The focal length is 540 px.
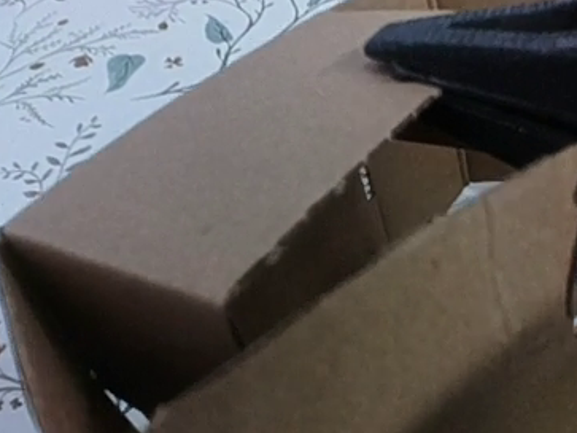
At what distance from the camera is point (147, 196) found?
0.07 meters

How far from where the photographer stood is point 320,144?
0.07 metres

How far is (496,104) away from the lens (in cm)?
7.8

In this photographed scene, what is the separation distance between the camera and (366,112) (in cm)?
7.8

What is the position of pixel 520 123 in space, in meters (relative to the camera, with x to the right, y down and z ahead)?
(0.034, -0.015, 0.076)

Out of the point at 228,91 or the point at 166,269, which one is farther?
the point at 228,91

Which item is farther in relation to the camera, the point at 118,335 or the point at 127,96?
the point at 127,96

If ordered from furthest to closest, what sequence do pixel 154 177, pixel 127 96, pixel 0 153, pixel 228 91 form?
pixel 127 96, pixel 0 153, pixel 228 91, pixel 154 177

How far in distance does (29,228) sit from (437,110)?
0.07 m

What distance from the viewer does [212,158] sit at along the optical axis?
0.08 metres

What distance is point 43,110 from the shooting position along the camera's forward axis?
24.0 centimetres

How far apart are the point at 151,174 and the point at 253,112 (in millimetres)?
20

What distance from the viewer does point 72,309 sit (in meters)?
0.08

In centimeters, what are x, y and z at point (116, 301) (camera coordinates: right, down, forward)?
(-2.2, 1.0, 6.7)

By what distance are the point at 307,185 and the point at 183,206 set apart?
1.6 cm

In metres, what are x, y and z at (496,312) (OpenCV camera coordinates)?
(0.026, 0.012, 0.062)

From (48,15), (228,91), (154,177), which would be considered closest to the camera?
(154,177)

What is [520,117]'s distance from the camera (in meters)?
0.08

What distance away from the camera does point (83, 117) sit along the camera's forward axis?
23.9 centimetres

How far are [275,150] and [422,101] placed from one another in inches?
0.90

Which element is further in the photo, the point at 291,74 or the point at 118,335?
the point at 291,74

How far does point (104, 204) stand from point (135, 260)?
19 mm
